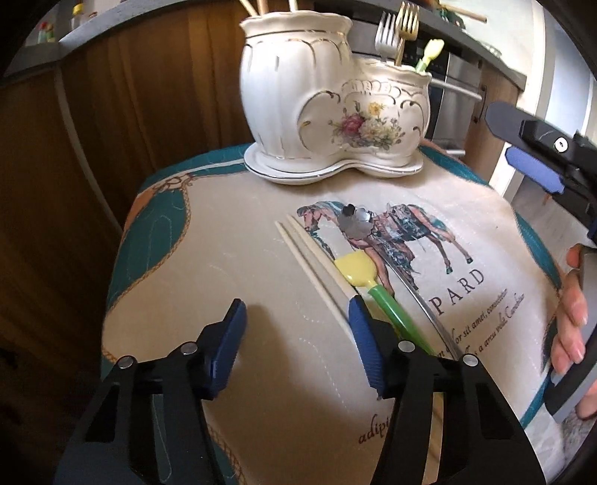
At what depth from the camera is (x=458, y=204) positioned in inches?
7.62

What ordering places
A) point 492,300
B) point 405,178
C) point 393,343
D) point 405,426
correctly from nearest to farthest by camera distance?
1. point 405,426
2. point 393,343
3. point 492,300
4. point 405,178

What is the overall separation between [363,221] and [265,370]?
0.125m

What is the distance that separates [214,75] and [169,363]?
408 millimetres

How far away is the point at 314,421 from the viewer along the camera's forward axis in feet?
0.280

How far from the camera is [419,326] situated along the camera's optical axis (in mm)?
116

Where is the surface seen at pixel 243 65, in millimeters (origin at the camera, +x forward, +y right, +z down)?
(128, -41, -134)

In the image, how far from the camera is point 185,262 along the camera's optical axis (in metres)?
0.148

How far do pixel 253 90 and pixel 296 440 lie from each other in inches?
8.33

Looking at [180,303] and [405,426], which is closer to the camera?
[405,426]

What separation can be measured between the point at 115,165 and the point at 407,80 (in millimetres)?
475

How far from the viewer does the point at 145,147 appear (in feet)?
1.067

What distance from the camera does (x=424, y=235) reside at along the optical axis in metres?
0.165

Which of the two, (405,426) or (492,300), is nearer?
(405,426)

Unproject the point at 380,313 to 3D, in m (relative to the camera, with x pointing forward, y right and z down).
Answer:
(0.122, 0.047, 0.038)

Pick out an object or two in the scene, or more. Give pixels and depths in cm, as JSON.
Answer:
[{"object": "shiny metal spoon", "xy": [356, 224], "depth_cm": 17.0}, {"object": "padded cloth", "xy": [209, 269], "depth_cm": 14.5}, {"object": "green handle", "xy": [388, 302], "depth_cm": 12.2}]

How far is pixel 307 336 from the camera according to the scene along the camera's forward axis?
0.381 feet

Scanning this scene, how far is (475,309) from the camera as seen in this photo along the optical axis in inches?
4.69
